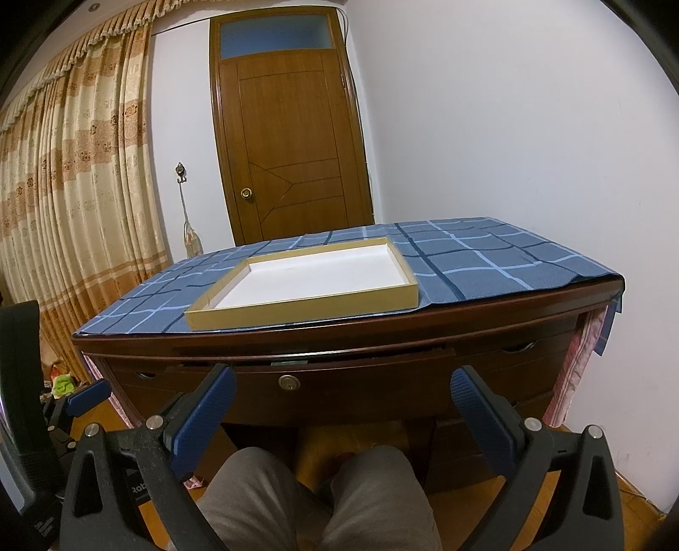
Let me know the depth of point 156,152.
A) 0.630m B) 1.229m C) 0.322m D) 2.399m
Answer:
B) 1.229m
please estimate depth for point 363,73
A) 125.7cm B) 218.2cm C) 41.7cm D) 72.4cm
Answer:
A) 125.7cm
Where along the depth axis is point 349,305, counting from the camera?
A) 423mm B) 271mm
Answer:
B) 271mm
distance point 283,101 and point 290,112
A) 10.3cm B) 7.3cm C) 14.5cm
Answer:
A) 10.3cm
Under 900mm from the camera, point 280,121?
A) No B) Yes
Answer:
A) No
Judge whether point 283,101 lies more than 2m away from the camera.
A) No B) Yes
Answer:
A) No
